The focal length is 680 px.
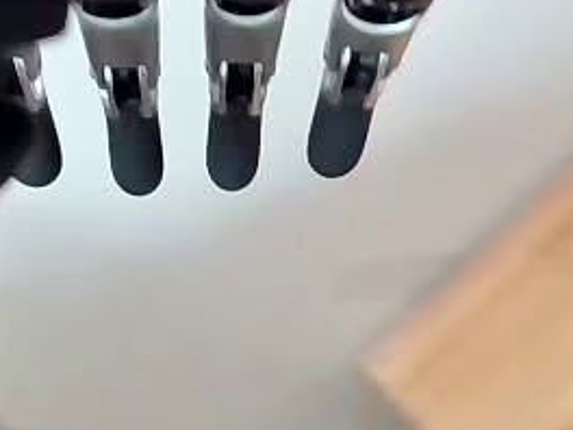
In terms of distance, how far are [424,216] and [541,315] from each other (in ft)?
0.494

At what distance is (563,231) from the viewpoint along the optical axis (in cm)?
56.2

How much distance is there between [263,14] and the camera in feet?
0.475

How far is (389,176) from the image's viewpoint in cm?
61.2

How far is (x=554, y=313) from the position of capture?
51.2 centimetres

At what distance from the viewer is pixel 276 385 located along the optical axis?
632 mm

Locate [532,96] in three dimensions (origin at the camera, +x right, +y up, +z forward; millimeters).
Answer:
(203, 93, 634)

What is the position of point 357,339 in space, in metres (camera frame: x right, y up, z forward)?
(0.067, -0.117, 0.647)

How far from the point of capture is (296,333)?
2.040ft

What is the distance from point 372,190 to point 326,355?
15.7 centimetres

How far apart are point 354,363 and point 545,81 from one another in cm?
28.7

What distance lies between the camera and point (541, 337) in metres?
0.504

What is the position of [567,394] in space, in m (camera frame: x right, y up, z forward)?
(0.182, -0.118, 0.457)

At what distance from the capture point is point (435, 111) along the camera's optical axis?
0.610m

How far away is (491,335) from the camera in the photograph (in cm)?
53.3
